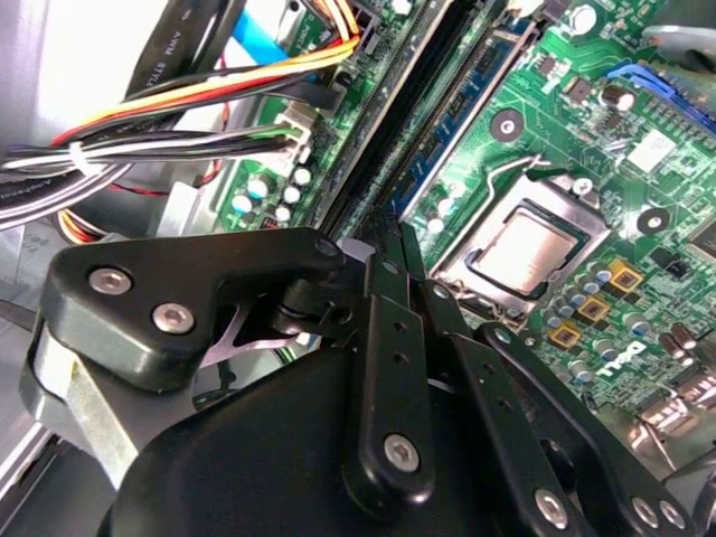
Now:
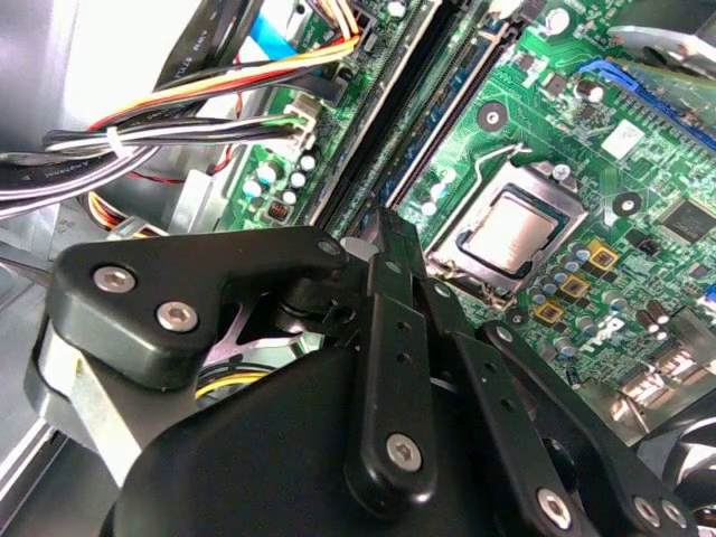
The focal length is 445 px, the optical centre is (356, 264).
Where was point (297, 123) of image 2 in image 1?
[289, 134]
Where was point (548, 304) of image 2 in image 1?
[565, 328]
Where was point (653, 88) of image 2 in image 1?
[693, 96]
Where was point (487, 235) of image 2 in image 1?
[499, 254]
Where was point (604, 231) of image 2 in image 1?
[627, 249]
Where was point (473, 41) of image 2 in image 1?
[488, 43]
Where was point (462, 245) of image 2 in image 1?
[472, 264]
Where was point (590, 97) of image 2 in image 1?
[618, 105]
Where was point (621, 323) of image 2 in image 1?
[642, 347]
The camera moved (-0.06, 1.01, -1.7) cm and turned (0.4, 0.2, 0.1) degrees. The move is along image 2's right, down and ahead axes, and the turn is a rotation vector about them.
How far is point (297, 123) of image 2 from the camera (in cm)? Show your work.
Same point in image 1: (289, 134)
Lens distortion: small
Without the rotation = (289, 134) rotated by (-0.4, -0.2, -0.1) degrees = (287, 137)
Disparity in y = 137 − 123 = 14 px
Pixels from centre = 137 − 264 = -127 px
Depth = (focal length × move down − pixels from centre × move ahead) / disparity = (445 × 1.01 − (-127) × (-1.7)) / 14 = (449.45 − 215.9) / 14 = 233.55 / 14 = 16.7 cm
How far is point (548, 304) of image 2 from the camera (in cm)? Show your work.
Same point in image 1: (565, 328)
Lens distortion: small
Without the rotation = (565, 328) rotated by (-0.4, -0.2, -0.1) degrees = (563, 331)
Disparity in y = 331 − 304 = 27 px
Pixels from centre = 331 − 264 = 67 px
Depth = (focal length × move down − pixels from centre × move ahead) / disparity = (445 × 1.01 − 67 × (-1.7)) / 27 = (449.45 − (-113.9)) / 27 = 563.35 / 27 = 20.9 cm
